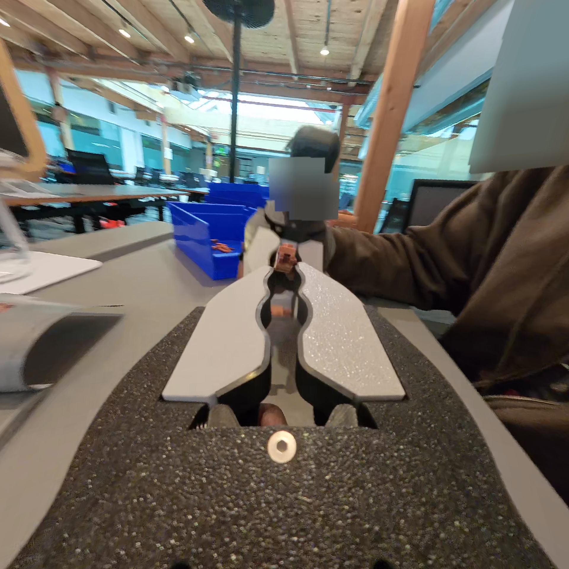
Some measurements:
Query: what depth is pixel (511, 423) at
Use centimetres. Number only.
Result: 22.0
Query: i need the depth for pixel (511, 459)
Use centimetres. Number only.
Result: 18.6
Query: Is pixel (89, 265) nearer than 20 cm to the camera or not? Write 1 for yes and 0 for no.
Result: 0
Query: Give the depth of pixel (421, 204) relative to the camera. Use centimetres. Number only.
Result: 93.8
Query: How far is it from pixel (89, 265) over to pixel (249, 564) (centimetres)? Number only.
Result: 51.0
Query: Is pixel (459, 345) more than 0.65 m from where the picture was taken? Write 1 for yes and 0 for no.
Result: 0
